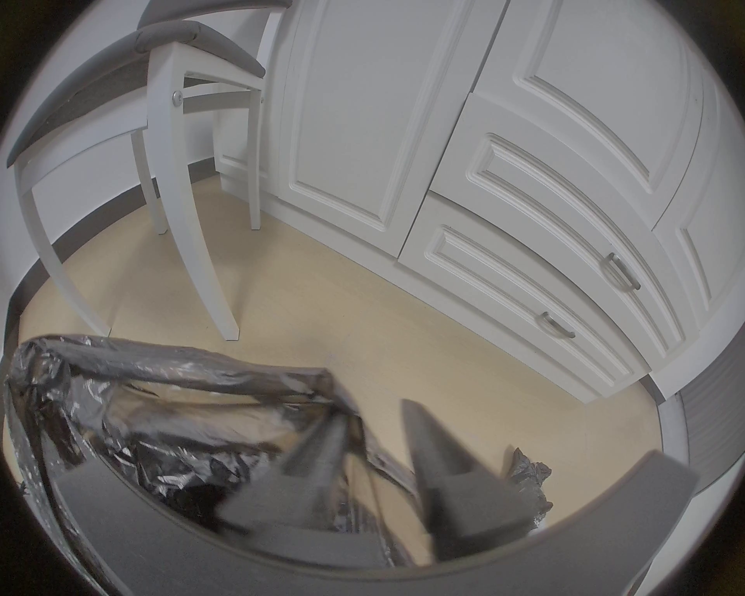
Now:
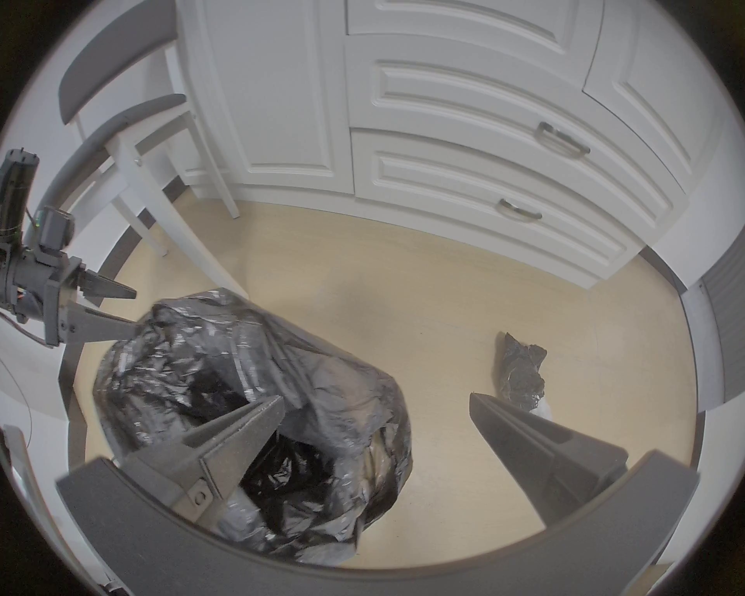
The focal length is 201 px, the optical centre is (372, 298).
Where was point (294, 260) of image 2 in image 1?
[307, 308]
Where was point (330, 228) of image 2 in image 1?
[357, 284]
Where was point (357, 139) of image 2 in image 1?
[429, 205]
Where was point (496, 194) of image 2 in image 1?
[542, 306]
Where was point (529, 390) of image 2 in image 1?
[535, 512]
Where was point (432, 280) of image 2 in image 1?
[454, 378]
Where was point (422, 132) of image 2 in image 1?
[501, 225]
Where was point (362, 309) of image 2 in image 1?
[376, 395]
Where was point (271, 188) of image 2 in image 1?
[306, 215]
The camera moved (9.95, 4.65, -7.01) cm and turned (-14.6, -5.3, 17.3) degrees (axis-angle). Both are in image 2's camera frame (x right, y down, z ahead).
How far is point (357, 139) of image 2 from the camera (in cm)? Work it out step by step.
In image 1: (429, 205)
Lens distortion: too large to triangulate
Depth ≈ 35.9 cm
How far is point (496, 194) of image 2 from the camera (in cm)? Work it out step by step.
In image 1: (542, 306)
Lens distortion: too large to triangulate
Depth ≈ 36.9 cm
